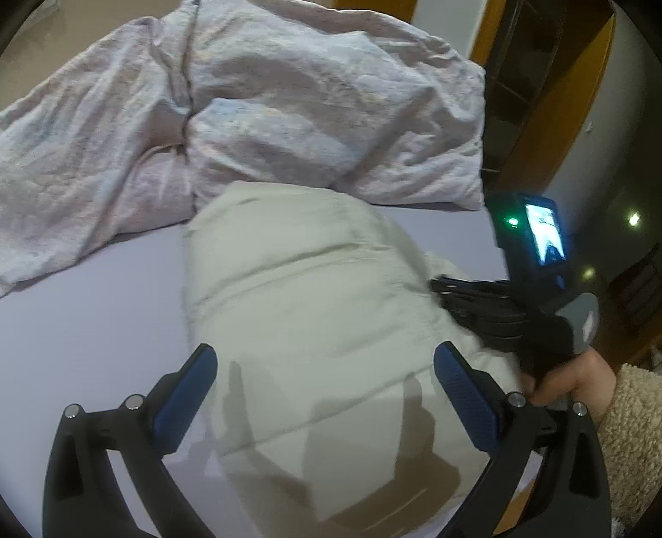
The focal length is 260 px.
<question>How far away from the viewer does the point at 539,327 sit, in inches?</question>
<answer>4.9</answer>
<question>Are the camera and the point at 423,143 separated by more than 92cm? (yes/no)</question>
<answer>no</answer>
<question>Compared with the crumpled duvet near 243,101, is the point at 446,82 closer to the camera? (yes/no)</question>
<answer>no</answer>
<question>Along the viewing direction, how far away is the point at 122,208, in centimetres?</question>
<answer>27.0</answer>
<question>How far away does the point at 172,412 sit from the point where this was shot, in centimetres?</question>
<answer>6.5</answer>
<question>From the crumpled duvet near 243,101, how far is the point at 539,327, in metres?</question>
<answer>0.402</answer>
